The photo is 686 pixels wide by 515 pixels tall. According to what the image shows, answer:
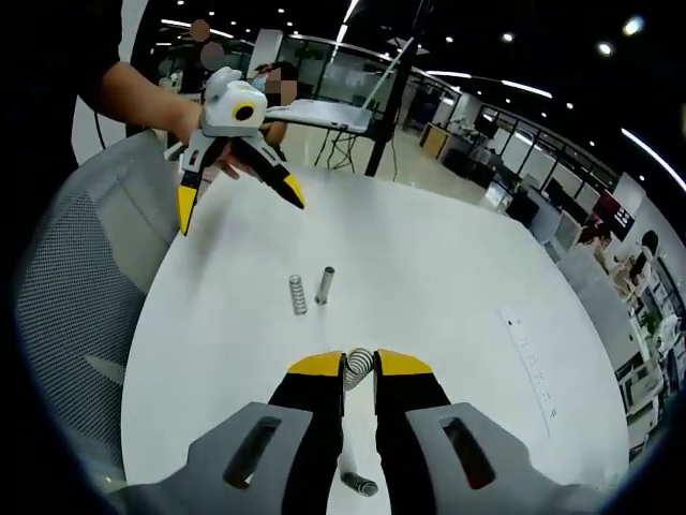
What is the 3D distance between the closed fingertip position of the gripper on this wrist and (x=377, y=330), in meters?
0.155

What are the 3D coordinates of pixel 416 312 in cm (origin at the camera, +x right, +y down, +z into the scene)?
(9.3, 8.7, 31.3)

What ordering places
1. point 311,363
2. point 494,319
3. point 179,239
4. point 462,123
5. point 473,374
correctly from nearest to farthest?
point 311,363
point 473,374
point 179,239
point 494,319
point 462,123

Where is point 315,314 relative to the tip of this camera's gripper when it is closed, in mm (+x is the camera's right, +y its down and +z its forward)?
(-48, 14, 141)

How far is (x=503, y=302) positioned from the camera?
39.2cm

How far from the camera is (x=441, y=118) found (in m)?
5.075

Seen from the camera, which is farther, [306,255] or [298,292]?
[306,255]

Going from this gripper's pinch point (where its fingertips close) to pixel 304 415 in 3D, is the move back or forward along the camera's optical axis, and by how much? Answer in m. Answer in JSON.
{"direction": "back", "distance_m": 0.071}

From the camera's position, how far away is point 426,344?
0.274m

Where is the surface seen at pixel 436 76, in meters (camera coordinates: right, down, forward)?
(2.272, -4.720, 4.425)

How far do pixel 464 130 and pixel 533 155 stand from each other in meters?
1.900

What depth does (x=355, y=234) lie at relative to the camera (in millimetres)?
411

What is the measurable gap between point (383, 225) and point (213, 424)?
43.5cm

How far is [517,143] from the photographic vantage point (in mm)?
4176

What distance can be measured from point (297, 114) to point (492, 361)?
62.7 centimetres

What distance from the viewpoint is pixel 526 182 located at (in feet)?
12.197

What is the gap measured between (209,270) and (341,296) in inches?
7.21

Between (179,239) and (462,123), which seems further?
(462,123)

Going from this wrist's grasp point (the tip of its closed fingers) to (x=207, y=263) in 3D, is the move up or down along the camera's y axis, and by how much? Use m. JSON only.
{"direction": "up", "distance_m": 0.047}

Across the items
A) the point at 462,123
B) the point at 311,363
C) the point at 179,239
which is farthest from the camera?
the point at 462,123

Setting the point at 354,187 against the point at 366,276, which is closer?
the point at 366,276

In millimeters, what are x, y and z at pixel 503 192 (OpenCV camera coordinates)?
(3545, -1408, 4349)

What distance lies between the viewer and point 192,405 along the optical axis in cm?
13.8

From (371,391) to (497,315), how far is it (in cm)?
29.6

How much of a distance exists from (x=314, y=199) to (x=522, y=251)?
715 millimetres

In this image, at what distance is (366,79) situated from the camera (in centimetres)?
425.6

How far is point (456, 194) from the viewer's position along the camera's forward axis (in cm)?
332.3
